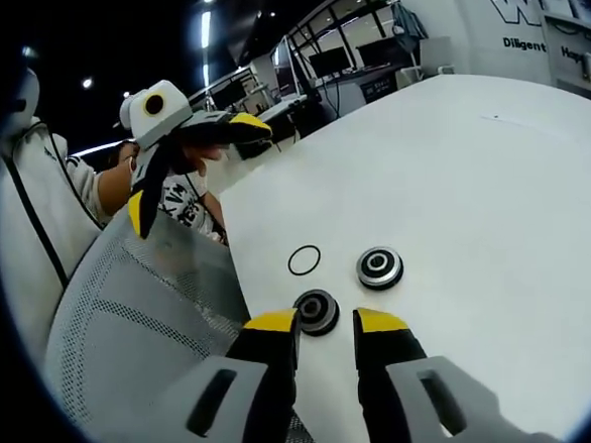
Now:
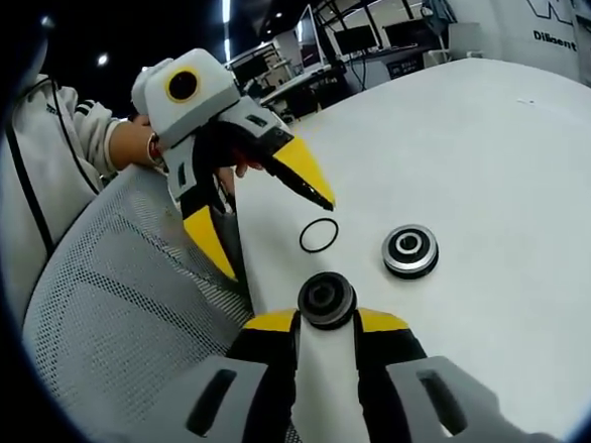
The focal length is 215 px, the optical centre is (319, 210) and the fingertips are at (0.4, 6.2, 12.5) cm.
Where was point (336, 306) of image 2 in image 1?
[322, 316]
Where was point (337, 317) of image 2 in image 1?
[324, 325]
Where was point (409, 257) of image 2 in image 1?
[379, 273]
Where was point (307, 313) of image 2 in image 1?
[300, 321]
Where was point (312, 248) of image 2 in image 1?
[299, 271]
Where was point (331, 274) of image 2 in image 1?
[317, 292]
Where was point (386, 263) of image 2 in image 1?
[361, 279]
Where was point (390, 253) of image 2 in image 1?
[363, 271]
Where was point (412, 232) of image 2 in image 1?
[380, 253]
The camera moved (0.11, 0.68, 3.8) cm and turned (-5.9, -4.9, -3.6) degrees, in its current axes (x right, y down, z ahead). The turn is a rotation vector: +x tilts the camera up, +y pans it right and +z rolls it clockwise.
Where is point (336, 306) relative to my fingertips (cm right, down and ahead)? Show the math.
Same point in image 1: (322, 316)
Lens distortion: too large to triangulate
Depth ~ 13.3 cm
Right of the camera ~ 1.1 cm
Down from the camera ~ 6.4 cm
From the fingertips = (right, down, depth) - fingertips = (1.1, 6.4, 13.3) - (0.4, 6.2, 12.5) = (0.7, 0.2, 0.8) cm
Would closing now pinch that exact spot? maybe
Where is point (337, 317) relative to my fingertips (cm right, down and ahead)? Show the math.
Same point in image 1: (324, 325)
Lens distortion: too large to triangulate
Depth ~ 12.9 cm
Right of the camera ~ 1.2 cm
Down from the camera ~ 7.1 cm
From the fingertips = (right, down, depth) - fingertips = (1.2, 7.1, 12.9) - (0.4, 6.2, 12.5) = (0.8, 0.9, 0.4) cm
Would closing now pinch that exact spot? yes
